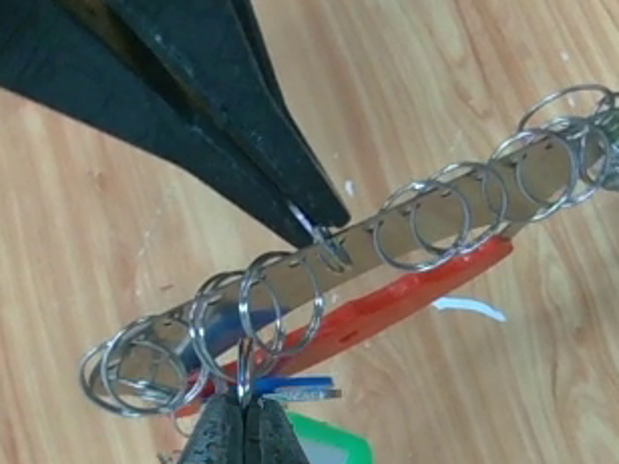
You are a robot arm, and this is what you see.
**Question:** Find which of pixel 133,338 and pixel 21,240 lies farther from the camera.
**Answer:** pixel 21,240

**Question:** What is the distance between the camera and pixel 278,95? Measure in centimeters. Digits only.
**Answer:** 18.3

**Question:** Compute the norm of the vector from pixel 571,89 to pixel 278,95. Measure in centimeters. Digits only.
**Answer:** 18.3

**Question:** Depth-wise, which is further back, pixel 571,89 or pixel 157,270?
**Answer:** pixel 157,270

**Question:** Tell me which of pixel 248,185 and pixel 481,328 sits nearer to the lens.
**Answer:** pixel 248,185

